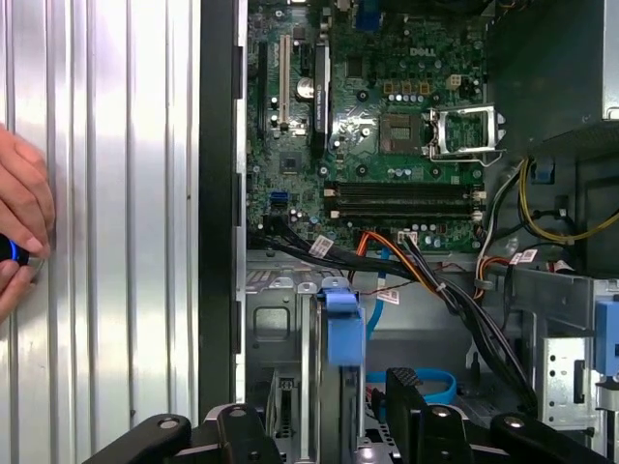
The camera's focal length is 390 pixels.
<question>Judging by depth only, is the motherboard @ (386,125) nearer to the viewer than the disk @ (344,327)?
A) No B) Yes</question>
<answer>A)</answer>
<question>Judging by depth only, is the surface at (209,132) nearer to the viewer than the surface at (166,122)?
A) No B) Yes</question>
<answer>B)</answer>
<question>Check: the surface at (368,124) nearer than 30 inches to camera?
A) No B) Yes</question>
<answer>B)</answer>
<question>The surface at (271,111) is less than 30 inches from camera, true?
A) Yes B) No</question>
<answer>A)</answer>
